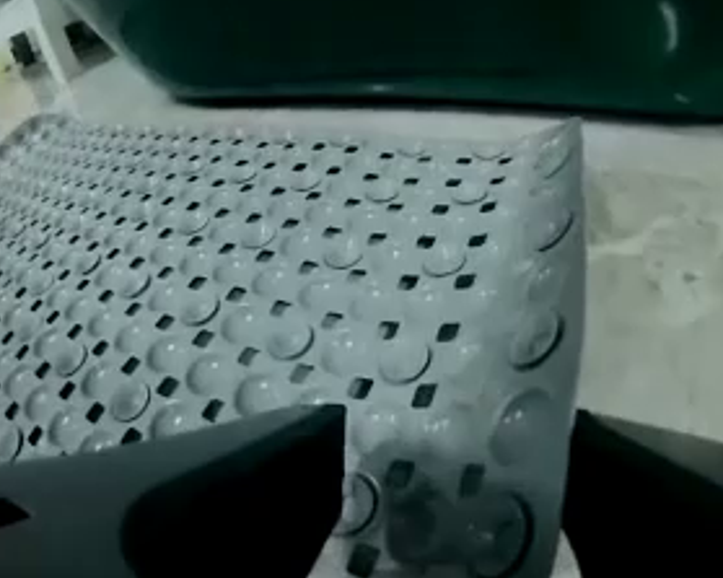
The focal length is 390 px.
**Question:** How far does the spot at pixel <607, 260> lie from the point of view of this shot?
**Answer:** 18.7 centimetres

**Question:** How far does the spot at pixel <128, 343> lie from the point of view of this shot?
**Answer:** 17.4 centimetres

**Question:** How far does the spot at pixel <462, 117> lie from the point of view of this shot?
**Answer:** 31.0 centimetres

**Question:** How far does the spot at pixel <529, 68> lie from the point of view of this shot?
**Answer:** 25.6 centimetres

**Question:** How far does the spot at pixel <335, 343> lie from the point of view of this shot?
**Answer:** 15.2 centimetres

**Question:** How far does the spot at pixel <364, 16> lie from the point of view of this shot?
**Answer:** 26.9 centimetres

